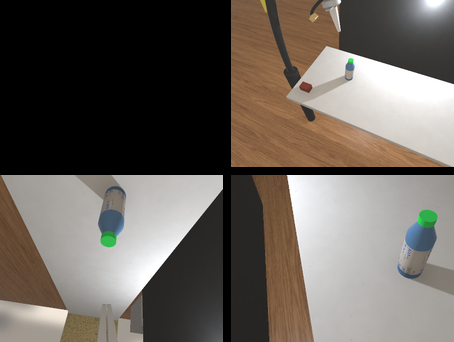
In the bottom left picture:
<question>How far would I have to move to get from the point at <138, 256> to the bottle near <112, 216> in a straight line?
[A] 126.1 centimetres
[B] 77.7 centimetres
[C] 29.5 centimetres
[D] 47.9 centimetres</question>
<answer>[C] 29.5 centimetres</answer>
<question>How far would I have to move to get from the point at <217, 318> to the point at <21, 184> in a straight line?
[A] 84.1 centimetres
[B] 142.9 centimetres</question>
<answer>[A] 84.1 centimetres</answer>
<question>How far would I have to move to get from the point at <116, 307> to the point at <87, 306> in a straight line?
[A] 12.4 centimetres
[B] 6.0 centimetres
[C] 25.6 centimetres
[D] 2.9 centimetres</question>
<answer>[C] 25.6 centimetres</answer>
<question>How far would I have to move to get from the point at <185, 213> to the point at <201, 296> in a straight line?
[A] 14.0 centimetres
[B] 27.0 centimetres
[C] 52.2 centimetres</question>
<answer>[C] 52.2 centimetres</answer>
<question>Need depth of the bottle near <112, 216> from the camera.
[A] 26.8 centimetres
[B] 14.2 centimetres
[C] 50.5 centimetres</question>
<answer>[A] 26.8 centimetres</answer>
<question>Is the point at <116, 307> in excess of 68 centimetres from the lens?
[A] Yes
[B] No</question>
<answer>[A] Yes</answer>
